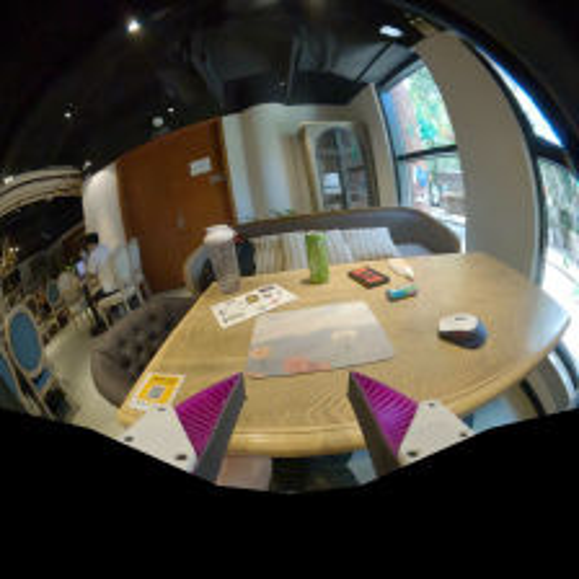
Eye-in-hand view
Estimate the distance between the camera and the green bottle at column 319, row 257. [centimeters] Number only.
=> 63.8
Taking depth into account, what's the distance between the green bottle at column 319, row 257 and the mouse at column 461, row 329? [centimeters] Number only.
=> 42.8
How far into the scene is the mouse at column 461, row 329, counting from the camera? [centimeters] Number only.
=> 30.9
Determine the distance from the surface at column 321, row 272 to the surface at column 200, row 311. [centimeters] Number only.
=> 37.6
What is the distance between the camera and the surface at column 117, row 401? [centimeters] Number only.
=> 43.4
Which one's nearer, the surface at column 324, row 146 or the surface at column 321, row 272?
=> surface at column 321, row 272
